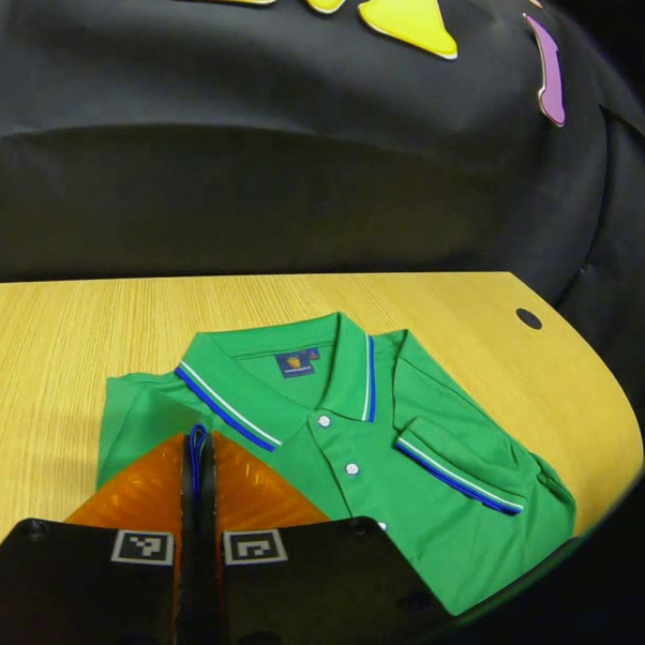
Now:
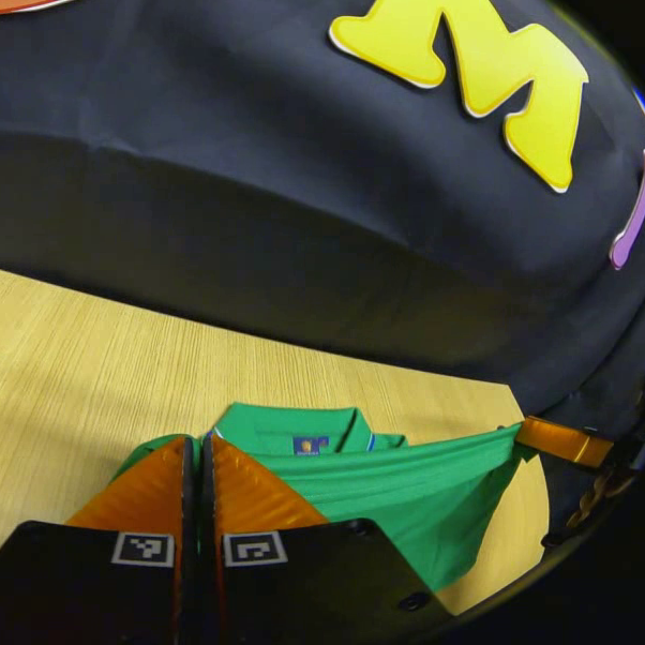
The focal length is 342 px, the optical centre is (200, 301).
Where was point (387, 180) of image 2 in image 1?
[264, 83]
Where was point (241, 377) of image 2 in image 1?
[203, 312]
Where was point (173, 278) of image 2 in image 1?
[107, 238]
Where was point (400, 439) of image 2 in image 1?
[403, 335]
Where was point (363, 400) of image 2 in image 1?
[346, 306]
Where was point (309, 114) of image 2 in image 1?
[166, 50]
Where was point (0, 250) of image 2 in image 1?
out of view
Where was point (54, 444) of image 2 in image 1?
[18, 412]
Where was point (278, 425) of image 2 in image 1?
[254, 347]
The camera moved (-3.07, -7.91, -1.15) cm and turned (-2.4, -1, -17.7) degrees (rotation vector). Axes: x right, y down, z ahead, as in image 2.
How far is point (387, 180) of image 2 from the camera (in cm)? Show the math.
Same point in image 1: (264, 83)
Lens distortion: too large to triangulate
Depth by eye: about 23.0 cm
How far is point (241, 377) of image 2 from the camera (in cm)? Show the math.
Same point in image 1: (203, 312)
Lens distortion: too large to triangulate
Depth by eye: about 31.3 cm
